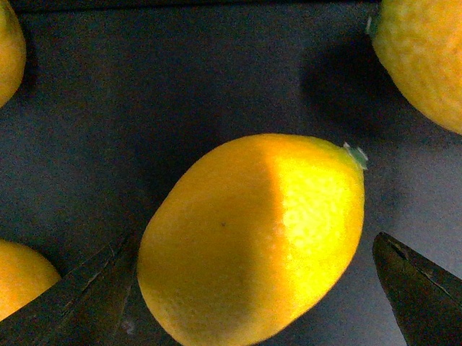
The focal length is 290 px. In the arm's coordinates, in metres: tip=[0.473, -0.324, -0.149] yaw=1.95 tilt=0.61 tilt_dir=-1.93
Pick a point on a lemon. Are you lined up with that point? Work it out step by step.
Lemon: pixel (253, 237)
Spot straight below the gripper: (253, 240)
Offset right in the image: about 0.010 m
Offset up in the image: about 0.011 m
Image right, in the arm's axes = (cos(yaw), sin(yaw)) = (cos(1.95), sin(1.95)) = (-0.370, 0.929)
Image up, in the arm's axes = (-sin(yaw), cos(yaw)) = (-0.929, -0.370)
Move = offset right * image right + offset up * image up = 0.010 * (-0.370, 0.929) + 0.011 * (-0.929, -0.370) = (-0.014, 0.005) m
New position = tip + move = (0.473, -0.324) + (-0.014, 0.005) = (0.459, -0.319) m
Length of the move = sqrt((-0.014)^2 + 0.005^2) = 0.015 m
Lined up (within 0.02 m)? 0.015 < 0.02, so yes
